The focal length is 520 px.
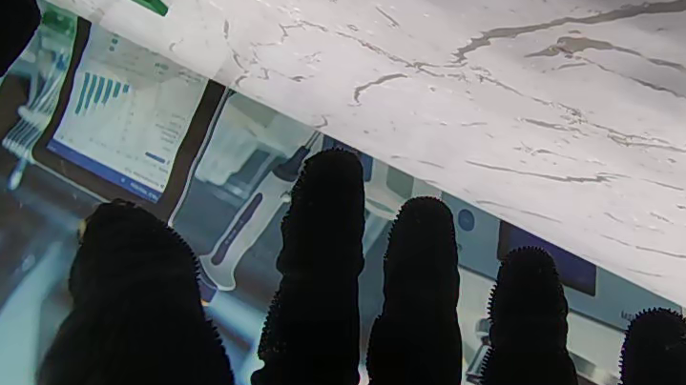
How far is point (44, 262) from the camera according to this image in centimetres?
87.6

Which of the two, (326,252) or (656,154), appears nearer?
(326,252)

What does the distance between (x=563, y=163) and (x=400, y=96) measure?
94mm

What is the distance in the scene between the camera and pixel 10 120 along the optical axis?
3.305 feet

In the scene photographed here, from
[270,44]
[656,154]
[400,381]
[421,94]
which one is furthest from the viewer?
[270,44]

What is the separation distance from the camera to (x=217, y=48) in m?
0.457

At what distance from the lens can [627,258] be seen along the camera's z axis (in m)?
0.355

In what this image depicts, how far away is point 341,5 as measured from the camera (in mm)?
200

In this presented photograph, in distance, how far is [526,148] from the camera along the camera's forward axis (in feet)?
0.784

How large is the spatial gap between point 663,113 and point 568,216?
20.7cm

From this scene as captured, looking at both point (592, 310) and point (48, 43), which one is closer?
point (592, 310)

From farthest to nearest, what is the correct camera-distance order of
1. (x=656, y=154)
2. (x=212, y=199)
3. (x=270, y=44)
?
(x=212, y=199) > (x=270, y=44) > (x=656, y=154)

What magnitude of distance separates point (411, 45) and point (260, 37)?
152mm

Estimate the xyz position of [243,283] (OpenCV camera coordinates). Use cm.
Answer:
(-13.7, 13.1, 76.2)

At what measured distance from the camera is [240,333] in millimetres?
737

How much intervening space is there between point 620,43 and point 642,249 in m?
0.233

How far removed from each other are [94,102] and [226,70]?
0.504 m

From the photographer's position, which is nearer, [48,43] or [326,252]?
[326,252]

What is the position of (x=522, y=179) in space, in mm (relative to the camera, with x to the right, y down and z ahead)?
(108, -8, 302)

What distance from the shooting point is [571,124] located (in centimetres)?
18.1

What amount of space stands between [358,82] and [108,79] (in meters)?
0.802

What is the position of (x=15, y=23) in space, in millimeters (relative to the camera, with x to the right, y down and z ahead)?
(-158, -82, 286)

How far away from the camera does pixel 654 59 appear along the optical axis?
115 mm
